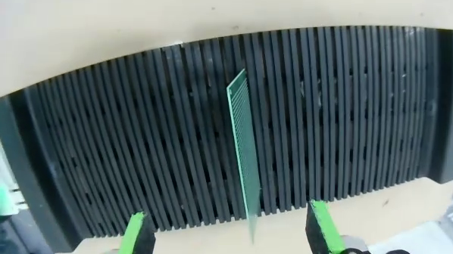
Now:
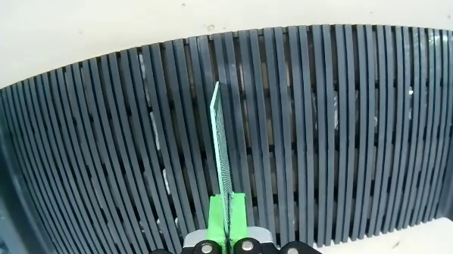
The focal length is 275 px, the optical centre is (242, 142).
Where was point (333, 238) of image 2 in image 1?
[336, 195]
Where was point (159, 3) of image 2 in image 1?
[191, 6]
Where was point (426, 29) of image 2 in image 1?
[403, 27]
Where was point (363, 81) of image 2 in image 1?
[355, 68]
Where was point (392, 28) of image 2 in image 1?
[377, 27]
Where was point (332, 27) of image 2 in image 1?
[332, 28]
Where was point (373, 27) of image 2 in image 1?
[362, 27]
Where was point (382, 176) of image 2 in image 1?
[372, 143]
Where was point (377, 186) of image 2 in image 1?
[368, 151]
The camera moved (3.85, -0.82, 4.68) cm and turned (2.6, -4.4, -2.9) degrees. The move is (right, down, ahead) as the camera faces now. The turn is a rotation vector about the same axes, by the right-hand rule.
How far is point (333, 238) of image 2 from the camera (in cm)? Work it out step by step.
In image 1: (336, 195)
Lens distortion: too large to triangulate
Depth ~ 22.2 cm
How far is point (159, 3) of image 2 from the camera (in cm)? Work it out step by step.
In image 1: (191, 6)
Lens distortion: too large to triangulate
Depth ~ 17.3 cm
